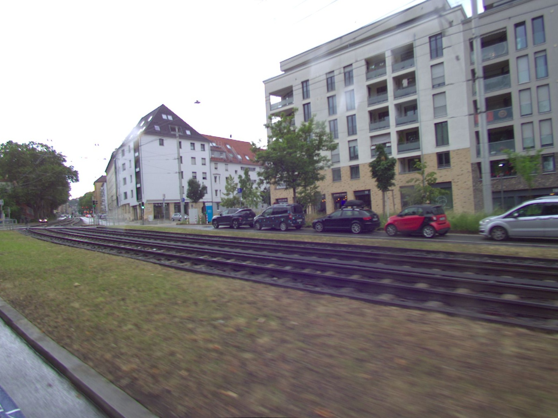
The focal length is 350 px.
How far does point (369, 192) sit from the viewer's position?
40339 mm

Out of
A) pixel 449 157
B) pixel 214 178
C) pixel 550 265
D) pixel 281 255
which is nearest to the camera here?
pixel 550 265

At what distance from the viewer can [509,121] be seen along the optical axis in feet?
105

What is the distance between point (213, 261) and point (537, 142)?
32607mm

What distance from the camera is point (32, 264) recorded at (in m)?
8.48

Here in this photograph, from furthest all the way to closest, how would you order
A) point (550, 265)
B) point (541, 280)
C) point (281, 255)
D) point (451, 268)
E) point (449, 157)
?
point (449, 157), point (281, 255), point (550, 265), point (451, 268), point (541, 280)

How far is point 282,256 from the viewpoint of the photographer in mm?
10019

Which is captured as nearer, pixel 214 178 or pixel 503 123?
pixel 503 123

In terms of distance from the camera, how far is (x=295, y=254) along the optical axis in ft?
35.2

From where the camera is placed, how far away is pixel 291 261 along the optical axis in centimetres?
949

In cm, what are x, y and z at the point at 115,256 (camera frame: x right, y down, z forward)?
(-474, 133, 986)

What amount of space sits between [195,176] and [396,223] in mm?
61106

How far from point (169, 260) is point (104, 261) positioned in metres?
1.65

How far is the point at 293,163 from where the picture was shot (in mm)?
24720

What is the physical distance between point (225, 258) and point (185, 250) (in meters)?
2.24

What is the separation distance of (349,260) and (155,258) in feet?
18.1

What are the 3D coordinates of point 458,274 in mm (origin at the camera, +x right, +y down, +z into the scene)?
(3518, 1250, 7066)

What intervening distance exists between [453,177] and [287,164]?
19.4 m

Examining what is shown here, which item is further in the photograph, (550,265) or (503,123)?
(503,123)

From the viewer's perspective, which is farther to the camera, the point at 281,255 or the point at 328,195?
the point at 328,195

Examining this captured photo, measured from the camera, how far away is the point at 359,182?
40.7m

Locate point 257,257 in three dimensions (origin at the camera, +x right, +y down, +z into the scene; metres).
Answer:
(-0.65, 1.41, 10.39)

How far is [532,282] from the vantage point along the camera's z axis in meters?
6.21
